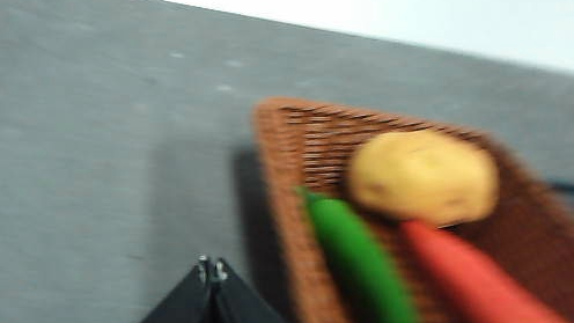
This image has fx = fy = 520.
fingertip-to-potato distance (m):
0.238
the green pepper side-to-side offset from the jaws (m):
0.079 to the right
sideways offset of the wicker basket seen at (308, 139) from fingertips (m):
0.070 to the right
forward reach from the jaw tips to the wicker basket (m):
0.253
